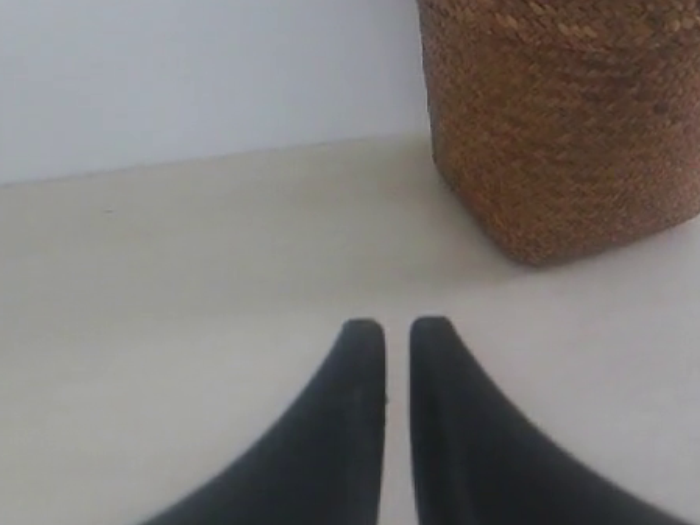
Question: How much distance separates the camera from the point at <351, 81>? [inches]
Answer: about 25.1 inches

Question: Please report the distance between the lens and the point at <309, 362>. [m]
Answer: about 0.478 metres

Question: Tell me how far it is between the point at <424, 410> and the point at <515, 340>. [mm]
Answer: about 409 millimetres

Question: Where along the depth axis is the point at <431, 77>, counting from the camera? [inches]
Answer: about 20.2 inches

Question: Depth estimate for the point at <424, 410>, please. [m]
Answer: about 0.082 metres

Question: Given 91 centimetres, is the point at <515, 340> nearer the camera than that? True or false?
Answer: true

